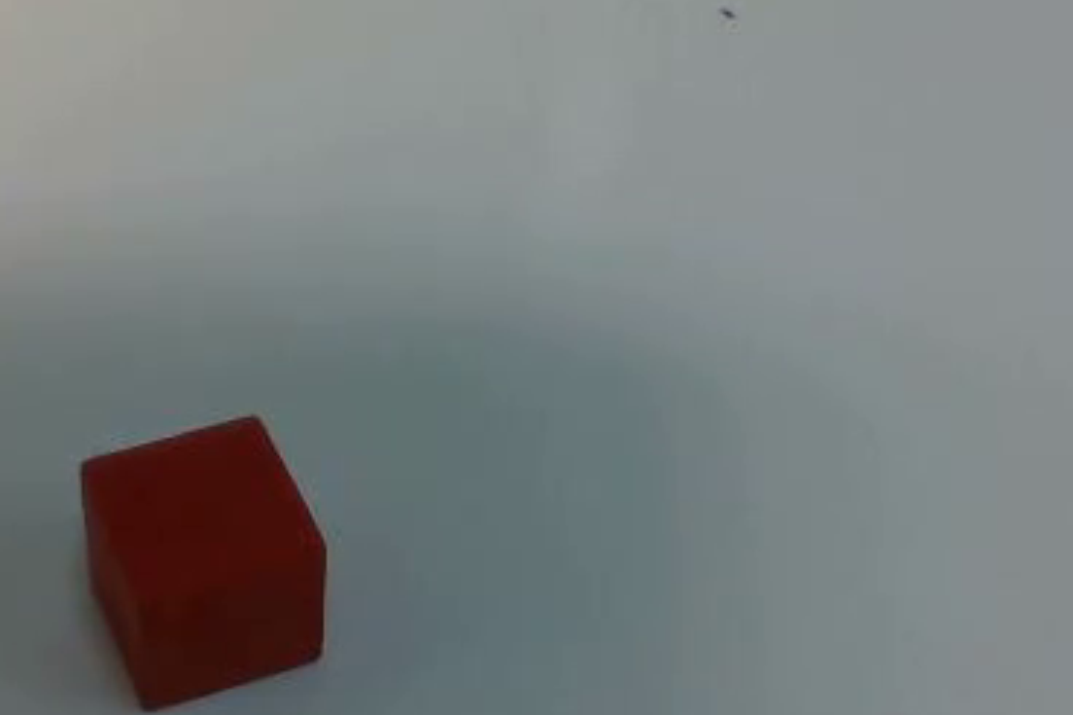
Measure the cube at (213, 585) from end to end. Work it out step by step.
Actual size ≈ 6.7 cm
Opposite edges: (171, 437), (241, 684)
Apparent size = √((241 - 171)² + (684 - 437)²) = 257 px
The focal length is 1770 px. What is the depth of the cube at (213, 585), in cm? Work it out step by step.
Distance from the camera = focal length × actual size / apparent size = 1770 × 6.7 / 257 = 46.1 cm
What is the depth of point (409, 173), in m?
0.612
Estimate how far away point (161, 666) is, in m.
0.448
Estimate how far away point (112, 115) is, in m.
0.635
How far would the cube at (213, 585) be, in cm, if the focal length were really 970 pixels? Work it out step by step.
Distance from the camera = focal length × actual size / apparent size = 970 × 6.7 / 257 = 25.3 cm
